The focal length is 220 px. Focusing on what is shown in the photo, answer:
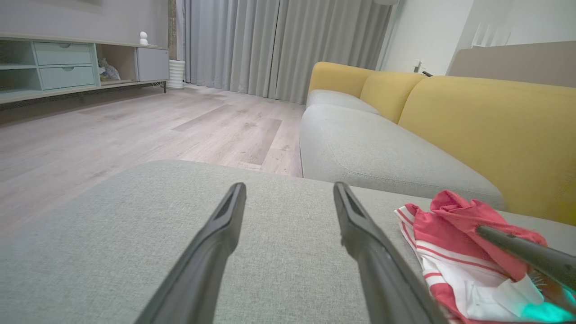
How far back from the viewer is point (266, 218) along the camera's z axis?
283 mm

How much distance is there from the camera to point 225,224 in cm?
7.9

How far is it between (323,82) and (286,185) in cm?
261.1

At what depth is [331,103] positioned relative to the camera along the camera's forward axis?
1.74 meters

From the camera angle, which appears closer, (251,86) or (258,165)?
(258,165)

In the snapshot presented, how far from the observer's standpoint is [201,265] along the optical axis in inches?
2.53

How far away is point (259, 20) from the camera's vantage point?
3164 mm

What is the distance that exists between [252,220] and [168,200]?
121 millimetres

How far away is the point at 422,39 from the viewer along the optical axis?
202.1 cm

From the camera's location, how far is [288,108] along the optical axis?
3051 millimetres

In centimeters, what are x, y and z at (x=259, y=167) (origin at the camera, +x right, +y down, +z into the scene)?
(-16.3, -2.5, 126.3)

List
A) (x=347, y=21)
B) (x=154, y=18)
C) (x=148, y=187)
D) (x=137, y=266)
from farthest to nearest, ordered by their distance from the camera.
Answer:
(x=347, y=21), (x=154, y=18), (x=148, y=187), (x=137, y=266)

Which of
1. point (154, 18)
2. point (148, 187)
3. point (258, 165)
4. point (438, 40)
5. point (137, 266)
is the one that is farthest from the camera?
point (154, 18)

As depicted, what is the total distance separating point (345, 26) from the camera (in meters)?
3.12

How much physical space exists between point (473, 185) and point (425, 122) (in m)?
0.71

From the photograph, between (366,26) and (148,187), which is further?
(366,26)

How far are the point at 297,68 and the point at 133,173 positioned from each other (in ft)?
11.35

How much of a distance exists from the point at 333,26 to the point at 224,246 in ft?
12.42

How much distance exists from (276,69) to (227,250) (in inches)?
146.57

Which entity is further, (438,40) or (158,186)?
(438,40)

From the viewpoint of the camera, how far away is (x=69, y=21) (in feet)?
5.33

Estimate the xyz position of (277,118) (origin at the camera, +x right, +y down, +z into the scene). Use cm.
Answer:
(-11.0, -59.5, 244.9)

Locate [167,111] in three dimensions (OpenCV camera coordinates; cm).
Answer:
(-107.4, -53.6, 193.8)
